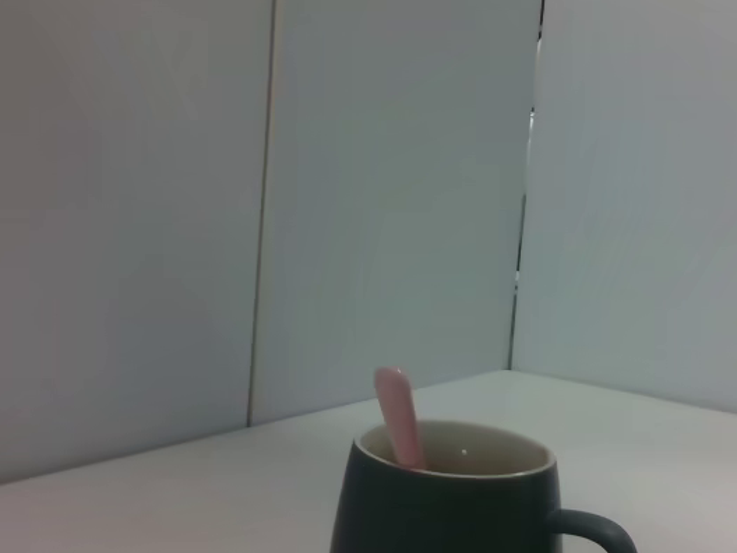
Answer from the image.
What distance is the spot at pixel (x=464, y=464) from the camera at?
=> about 365 mm
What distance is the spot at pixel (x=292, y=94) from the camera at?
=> about 650 mm
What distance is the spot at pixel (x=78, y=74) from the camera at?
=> about 513 mm
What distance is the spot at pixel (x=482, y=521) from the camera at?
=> about 299 mm
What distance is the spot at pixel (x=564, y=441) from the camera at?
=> about 689 mm
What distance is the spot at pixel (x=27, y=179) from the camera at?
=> about 498 mm
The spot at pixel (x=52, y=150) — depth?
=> about 506 mm
